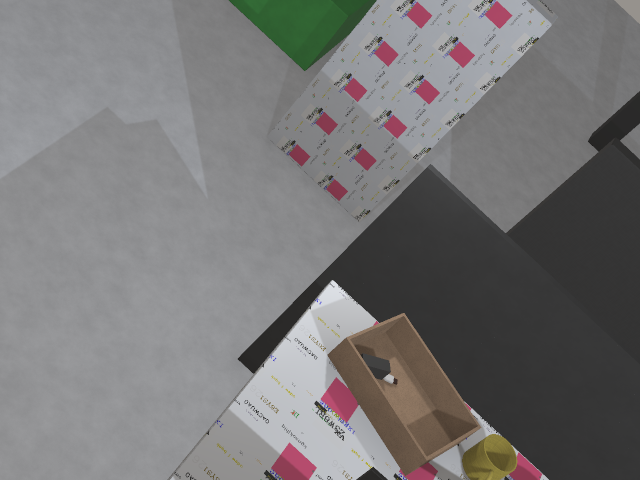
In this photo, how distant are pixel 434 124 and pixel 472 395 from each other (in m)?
1.015

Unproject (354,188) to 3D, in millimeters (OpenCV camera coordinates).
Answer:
(119, -178, 3752)

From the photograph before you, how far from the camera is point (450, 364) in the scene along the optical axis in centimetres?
282.1

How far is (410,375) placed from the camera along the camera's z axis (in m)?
2.414

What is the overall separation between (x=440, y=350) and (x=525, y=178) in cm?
194.0

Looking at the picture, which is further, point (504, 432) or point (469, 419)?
point (504, 432)

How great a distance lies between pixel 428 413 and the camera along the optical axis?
237.6 centimetres

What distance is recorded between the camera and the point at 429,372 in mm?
2390

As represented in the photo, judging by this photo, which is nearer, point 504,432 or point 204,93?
point 504,432

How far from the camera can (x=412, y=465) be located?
221.8cm

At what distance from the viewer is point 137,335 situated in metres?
3.010

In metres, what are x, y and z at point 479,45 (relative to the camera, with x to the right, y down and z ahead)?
(0.483, -0.589, 3.291)

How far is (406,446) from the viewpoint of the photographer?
2218mm

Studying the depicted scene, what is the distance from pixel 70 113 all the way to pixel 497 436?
173.5 centimetres

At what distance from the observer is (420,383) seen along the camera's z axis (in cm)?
241.4

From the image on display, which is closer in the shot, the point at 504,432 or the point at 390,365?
the point at 390,365

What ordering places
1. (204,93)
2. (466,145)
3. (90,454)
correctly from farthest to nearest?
(466,145)
(204,93)
(90,454)

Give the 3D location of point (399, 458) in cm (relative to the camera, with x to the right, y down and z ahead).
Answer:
(16.4, 45.0, 223.8)

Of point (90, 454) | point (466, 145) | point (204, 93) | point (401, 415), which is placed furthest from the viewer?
point (466, 145)

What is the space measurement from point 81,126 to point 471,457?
5.520ft

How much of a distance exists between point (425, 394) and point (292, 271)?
3.803 ft

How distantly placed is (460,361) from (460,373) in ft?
0.127

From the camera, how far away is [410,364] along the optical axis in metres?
2.421
